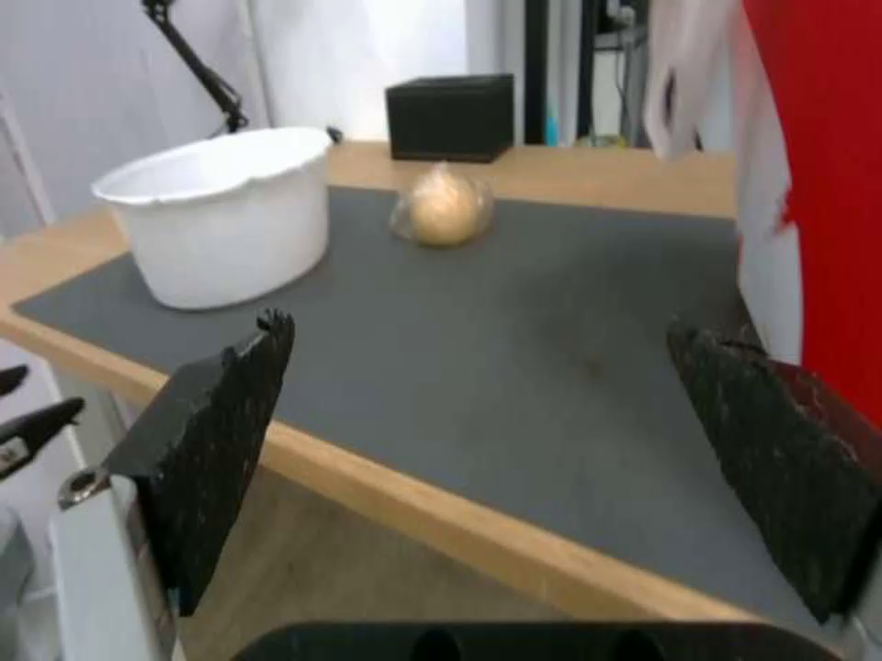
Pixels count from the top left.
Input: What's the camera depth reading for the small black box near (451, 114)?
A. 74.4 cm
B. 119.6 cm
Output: A
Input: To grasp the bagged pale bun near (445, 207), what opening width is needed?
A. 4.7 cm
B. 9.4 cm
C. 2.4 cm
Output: B
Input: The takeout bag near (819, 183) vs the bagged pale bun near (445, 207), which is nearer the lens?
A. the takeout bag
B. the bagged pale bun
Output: A
